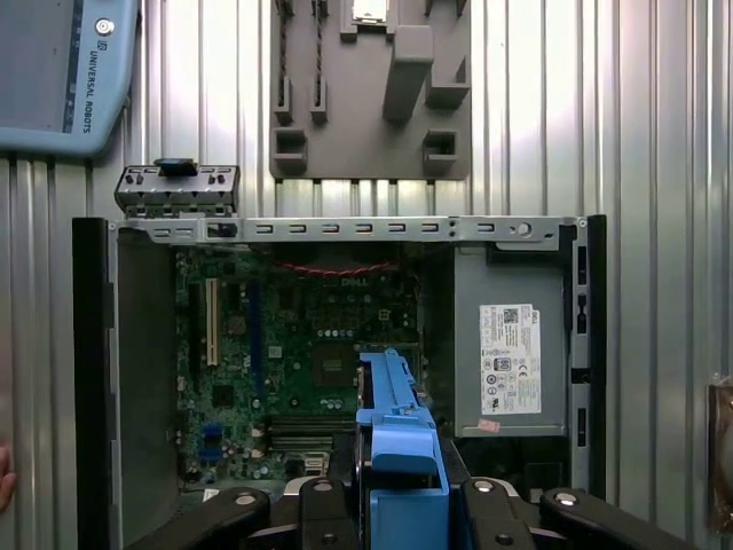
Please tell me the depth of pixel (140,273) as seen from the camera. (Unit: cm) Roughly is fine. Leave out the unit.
35
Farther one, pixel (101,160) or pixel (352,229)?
pixel (101,160)
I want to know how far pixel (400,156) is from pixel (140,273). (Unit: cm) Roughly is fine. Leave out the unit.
27
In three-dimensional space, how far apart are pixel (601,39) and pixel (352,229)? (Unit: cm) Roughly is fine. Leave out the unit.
39
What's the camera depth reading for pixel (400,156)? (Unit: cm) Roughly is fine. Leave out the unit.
47
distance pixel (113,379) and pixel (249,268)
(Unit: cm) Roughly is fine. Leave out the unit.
18
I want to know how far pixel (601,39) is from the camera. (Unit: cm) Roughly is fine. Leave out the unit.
48
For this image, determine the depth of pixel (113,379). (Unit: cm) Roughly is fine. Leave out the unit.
31
